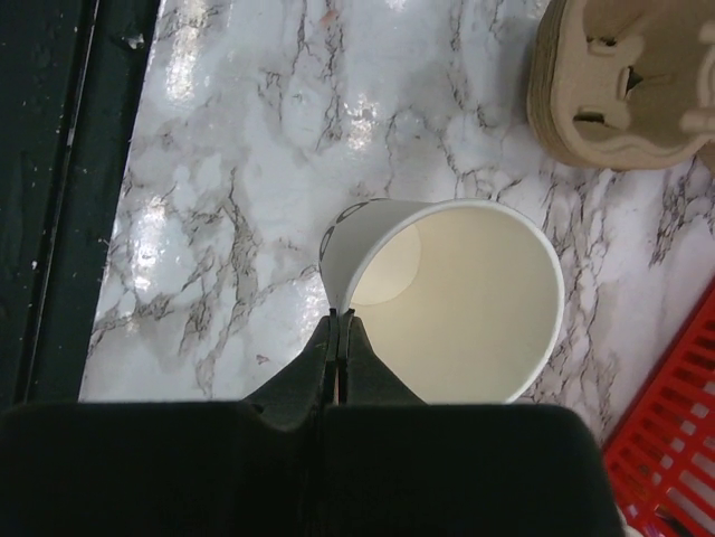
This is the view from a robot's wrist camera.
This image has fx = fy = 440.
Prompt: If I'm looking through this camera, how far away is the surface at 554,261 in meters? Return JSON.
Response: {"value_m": 0.160}

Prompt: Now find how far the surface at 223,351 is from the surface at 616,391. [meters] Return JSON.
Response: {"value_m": 0.314}

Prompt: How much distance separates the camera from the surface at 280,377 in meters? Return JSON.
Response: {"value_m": 0.095}

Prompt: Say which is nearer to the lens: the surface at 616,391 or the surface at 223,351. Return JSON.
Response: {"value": "surface at 223,351"}

